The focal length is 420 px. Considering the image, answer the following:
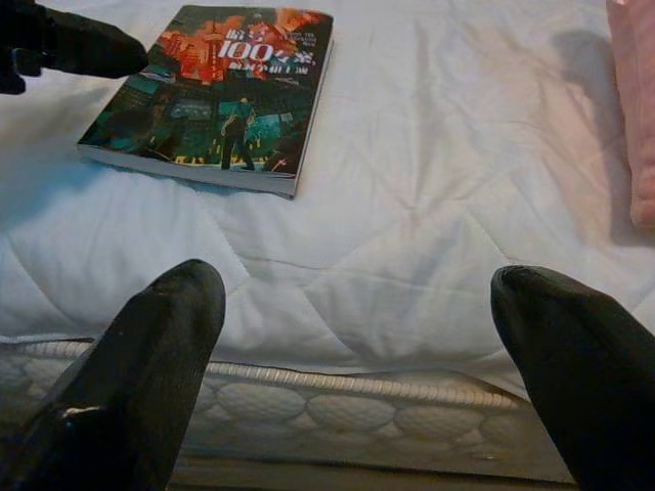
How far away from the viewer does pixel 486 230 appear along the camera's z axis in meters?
0.276

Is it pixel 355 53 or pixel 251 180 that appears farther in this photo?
pixel 355 53

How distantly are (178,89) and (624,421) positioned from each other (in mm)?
326

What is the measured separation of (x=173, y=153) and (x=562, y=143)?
291mm

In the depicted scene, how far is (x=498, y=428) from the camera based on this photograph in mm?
334

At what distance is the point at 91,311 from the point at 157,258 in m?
0.054

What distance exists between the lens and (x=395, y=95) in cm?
34.8

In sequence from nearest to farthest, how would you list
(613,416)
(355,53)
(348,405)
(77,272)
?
(613,416) → (77,272) → (348,405) → (355,53)

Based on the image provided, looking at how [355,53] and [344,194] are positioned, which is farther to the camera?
[355,53]

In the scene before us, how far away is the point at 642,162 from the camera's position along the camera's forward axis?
27.3 centimetres

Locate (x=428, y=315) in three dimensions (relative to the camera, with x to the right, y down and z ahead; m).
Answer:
(0.067, 0.045, 0.266)

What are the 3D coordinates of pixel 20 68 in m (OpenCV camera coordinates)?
(-0.157, -0.092, 0.217)

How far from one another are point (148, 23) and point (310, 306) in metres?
0.306

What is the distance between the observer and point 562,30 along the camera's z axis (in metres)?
0.439

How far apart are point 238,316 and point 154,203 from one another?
0.303 ft

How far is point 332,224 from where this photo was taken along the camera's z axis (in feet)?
0.893

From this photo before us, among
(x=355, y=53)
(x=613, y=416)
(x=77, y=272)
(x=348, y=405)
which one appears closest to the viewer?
(x=613, y=416)

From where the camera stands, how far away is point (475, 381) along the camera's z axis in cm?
29.5

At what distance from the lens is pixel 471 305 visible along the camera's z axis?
265 mm

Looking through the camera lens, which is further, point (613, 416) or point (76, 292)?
point (76, 292)

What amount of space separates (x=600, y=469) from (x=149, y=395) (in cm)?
7.2

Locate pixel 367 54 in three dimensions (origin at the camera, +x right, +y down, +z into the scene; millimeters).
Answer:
(41, -175, 382)

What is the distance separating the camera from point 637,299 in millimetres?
267
